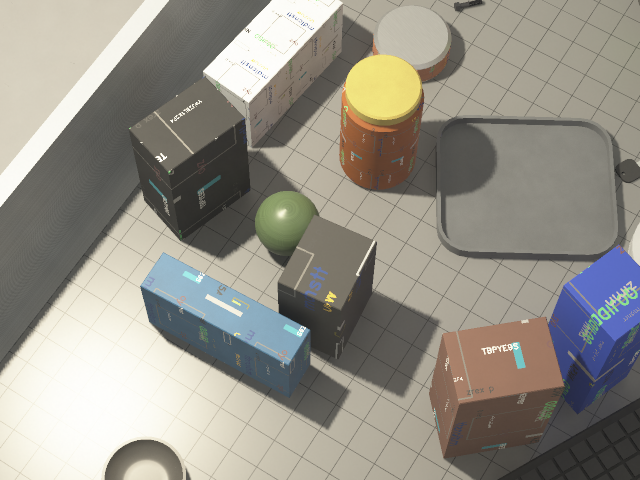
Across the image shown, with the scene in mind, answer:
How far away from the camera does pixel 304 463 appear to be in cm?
137.5

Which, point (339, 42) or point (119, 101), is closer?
point (119, 101)

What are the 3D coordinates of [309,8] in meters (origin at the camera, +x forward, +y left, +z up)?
(1.493, 0.011, 0.243)

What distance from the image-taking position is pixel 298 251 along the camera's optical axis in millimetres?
1335

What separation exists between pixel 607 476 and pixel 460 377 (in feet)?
0.698

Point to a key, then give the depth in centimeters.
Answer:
(628,170), 151.6 centimeters

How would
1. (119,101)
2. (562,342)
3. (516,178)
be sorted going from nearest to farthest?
(562,342) < (119,101) < (516,178)

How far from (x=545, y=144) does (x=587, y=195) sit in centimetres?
7.3

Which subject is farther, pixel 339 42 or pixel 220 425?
pixel 339 42

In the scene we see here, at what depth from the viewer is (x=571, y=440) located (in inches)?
54.05

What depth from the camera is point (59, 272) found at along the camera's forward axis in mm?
1501

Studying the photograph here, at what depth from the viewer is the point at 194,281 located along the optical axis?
1.359 meters

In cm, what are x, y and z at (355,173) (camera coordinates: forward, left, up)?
(148.5, -3.7, 6.9)

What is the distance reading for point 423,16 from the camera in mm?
1561

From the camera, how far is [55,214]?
141.7cm

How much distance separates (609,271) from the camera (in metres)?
1.255

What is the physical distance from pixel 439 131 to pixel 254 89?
0.692 feet

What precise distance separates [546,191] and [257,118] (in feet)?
1.030
